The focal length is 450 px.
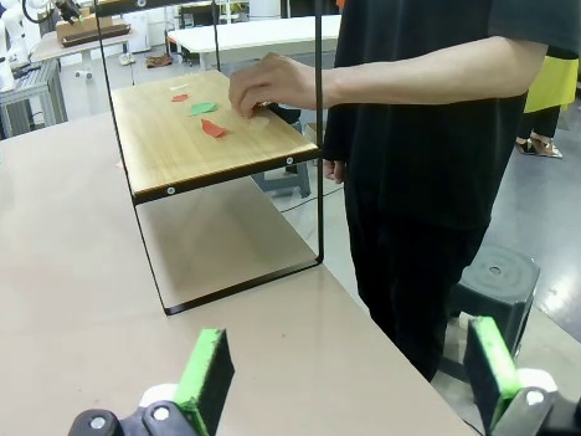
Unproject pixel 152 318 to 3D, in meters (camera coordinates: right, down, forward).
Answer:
(-0.163, 0.117, 0.500)

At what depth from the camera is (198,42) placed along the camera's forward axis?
187.1 cm

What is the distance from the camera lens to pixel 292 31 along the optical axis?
6.585 feet

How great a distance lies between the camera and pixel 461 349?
51.38 inches

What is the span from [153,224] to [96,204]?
140 millimetres

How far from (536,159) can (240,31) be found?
200.7 cm

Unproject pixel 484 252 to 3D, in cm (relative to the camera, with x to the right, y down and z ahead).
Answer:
(58.4, 10.8, 126.0)

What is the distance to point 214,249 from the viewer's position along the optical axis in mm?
610

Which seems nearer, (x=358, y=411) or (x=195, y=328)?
(x=358, y=411)

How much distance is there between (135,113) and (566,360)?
1505 mm

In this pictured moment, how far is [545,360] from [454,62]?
1.270 metres

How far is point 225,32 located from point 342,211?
3.516ft

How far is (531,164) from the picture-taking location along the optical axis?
2.536 meters

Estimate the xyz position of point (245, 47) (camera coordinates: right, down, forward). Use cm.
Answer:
(-19.6, -70.0, 175.6)

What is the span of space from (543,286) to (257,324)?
1.577 m

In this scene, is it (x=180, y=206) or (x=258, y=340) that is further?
(x=180, y=206)

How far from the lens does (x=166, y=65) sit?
540.0cm

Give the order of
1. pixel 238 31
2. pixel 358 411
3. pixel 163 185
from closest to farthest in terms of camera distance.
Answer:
pixel 358 411 → pixel 163 185 → pixel 238 31

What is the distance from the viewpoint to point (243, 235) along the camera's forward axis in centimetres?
63.3

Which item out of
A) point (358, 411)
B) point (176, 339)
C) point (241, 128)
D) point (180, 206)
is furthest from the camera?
point (180, 206)

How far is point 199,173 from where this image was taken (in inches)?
17.49

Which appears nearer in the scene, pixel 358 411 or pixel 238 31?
pixel 358 411

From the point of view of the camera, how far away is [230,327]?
0.486 metres
